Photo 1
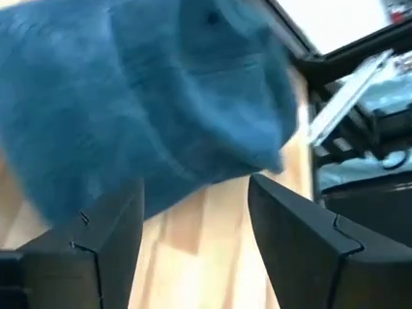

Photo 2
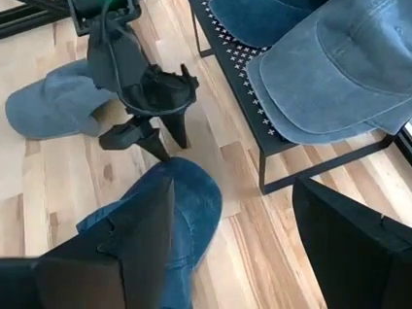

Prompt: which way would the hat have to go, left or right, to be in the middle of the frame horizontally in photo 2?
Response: left

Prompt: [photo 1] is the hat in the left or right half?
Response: left

